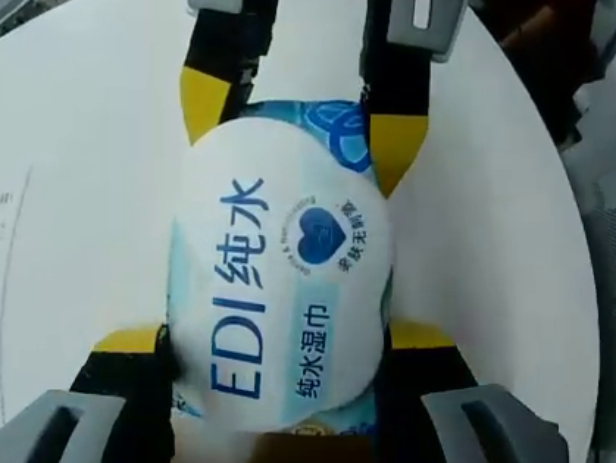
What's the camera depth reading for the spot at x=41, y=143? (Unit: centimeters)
24.6 cm.

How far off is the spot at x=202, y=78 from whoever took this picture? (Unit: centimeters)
9.3 cm.

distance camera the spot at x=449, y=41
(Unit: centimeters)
7.7 cm.

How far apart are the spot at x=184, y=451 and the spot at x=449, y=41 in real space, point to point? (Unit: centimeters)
26.3 cm.

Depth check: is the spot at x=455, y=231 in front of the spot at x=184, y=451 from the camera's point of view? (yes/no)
No.

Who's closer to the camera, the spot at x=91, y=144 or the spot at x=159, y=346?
The spot at x=159, y=346.

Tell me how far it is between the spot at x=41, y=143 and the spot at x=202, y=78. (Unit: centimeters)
30.5 cm.

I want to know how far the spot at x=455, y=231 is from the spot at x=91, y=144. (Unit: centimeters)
33.3 cm.

